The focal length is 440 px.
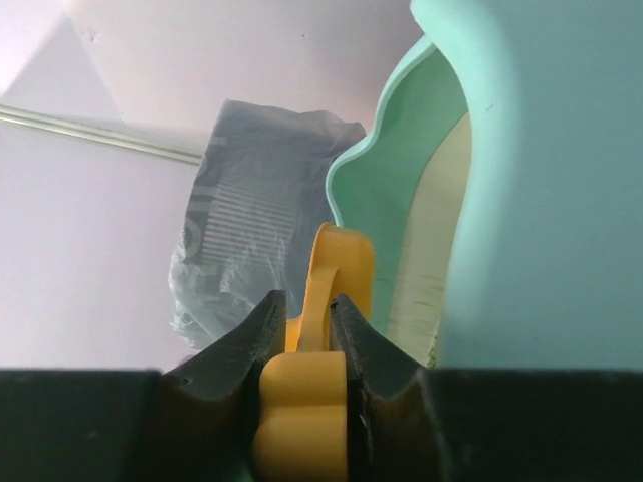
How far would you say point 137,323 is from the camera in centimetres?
94.3

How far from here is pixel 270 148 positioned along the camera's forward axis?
44.8 cm

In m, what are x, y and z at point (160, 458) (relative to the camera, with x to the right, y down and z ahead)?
(-0.014, 0.019, 0.037)

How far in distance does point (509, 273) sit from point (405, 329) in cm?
30.7

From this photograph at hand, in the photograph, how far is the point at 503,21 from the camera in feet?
0.451

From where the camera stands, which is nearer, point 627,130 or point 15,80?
point 627,130

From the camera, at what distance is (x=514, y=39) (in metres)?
0.135

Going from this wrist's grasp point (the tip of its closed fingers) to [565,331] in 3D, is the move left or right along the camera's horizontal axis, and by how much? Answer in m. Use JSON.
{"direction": "right", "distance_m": 0.071}

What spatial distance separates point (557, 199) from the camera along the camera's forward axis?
123 mm

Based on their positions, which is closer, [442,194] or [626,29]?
[626,29]

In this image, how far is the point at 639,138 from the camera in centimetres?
12.6

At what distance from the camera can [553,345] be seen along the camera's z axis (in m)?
0.116

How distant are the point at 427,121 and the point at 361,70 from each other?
0.338 metres

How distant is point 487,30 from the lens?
13.9 centimetres

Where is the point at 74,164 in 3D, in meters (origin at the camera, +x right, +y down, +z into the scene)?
(-0.572, -0.178, 0.995)

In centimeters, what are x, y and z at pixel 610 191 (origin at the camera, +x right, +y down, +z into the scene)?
(8.1, -1.4, 12.3)

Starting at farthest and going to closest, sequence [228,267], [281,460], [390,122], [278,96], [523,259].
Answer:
1. [278,96]
2. [228,267]
3. [390,122]
4. [523,259]
5. [281,460]

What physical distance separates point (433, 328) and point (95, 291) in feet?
2.628

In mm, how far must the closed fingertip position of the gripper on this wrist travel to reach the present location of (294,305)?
279

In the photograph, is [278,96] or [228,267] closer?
[228,267]

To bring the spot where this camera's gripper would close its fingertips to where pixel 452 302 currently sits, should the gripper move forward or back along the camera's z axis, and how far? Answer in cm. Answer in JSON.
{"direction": "back", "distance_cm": 2.2}

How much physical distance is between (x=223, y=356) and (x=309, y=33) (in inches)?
22.88

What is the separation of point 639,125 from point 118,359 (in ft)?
3.272

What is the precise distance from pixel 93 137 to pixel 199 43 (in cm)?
49.9

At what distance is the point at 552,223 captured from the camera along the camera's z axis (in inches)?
4.77

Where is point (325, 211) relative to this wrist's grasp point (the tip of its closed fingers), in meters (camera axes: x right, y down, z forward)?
(0.008, -0.048, 0.273)

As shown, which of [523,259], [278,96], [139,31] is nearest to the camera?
[523,259]
